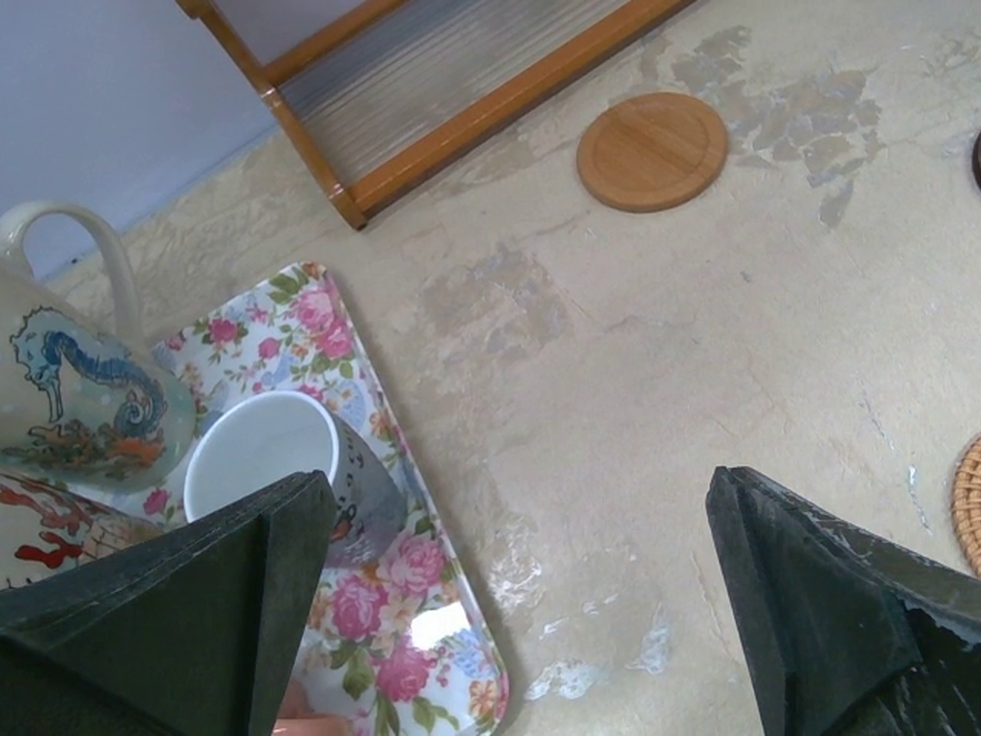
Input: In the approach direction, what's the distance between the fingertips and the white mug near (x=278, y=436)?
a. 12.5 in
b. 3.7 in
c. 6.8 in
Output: b. 3.7 in
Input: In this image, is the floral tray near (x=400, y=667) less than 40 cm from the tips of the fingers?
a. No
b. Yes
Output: b. Yes
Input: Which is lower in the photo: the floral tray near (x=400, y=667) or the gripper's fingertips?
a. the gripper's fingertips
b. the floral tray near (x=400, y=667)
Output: b. the floral tray near (x=400, y=667)
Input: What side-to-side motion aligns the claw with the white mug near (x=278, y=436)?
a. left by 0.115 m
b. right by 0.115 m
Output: a. left by 0.115 m
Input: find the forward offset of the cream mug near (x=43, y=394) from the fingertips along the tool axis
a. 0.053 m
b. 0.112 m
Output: b. 0.112 m
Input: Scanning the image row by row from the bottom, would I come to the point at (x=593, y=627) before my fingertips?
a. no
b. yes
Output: b. yes
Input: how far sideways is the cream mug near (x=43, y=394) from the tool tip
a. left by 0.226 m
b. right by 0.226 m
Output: a. left by 0.226 m
